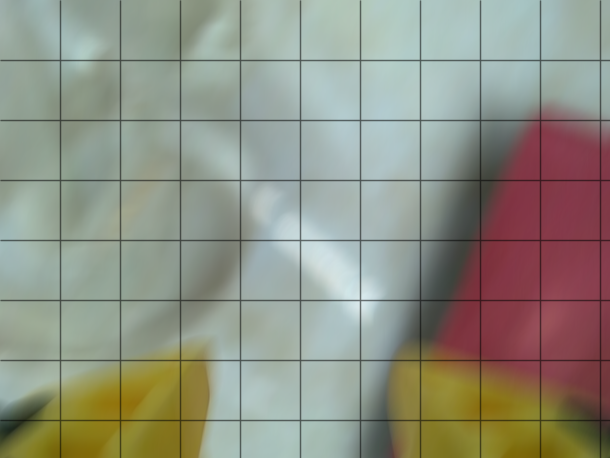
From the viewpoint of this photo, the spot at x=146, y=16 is 15cm away.
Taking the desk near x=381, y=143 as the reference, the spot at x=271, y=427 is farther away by 4cm.
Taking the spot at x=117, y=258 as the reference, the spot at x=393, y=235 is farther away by 4cm.
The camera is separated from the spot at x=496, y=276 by 21cm.
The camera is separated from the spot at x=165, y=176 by 18cm.
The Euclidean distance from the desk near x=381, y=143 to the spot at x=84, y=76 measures 14cm.
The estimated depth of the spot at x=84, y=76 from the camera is 15cm.
